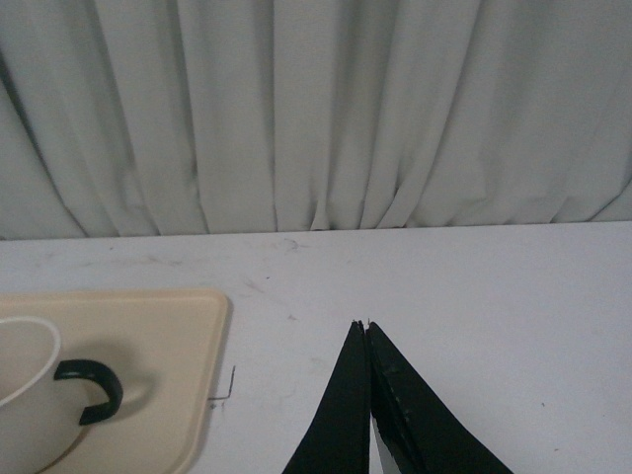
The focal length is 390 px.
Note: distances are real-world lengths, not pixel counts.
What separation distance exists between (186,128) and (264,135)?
90 mm

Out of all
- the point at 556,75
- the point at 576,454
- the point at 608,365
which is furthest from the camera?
the point at 556,75

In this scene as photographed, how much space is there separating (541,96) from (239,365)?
0.455 meters

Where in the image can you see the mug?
[22, 380]

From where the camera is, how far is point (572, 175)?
21.04 inches

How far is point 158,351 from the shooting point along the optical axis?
1.307ft

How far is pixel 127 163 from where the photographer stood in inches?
18.92

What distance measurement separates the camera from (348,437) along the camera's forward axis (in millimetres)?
62

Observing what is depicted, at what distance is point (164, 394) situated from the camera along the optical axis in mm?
356

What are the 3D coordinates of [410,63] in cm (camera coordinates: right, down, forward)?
(10.0, -19.0, 41.7)

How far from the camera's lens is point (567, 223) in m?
0.603

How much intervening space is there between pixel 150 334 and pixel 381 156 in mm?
337

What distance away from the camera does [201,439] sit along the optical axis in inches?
12.62

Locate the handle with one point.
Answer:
(91, 386)

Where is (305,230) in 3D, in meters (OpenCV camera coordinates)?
(-0.016, -0.017, 0.585)

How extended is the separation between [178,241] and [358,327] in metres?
0.516

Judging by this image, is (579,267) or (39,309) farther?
(579,267)

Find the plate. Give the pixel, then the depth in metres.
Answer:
[147, 326], 0.428 metres

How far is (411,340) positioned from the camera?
1.349 feet

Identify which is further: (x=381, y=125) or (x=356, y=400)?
(x=381, y=125)
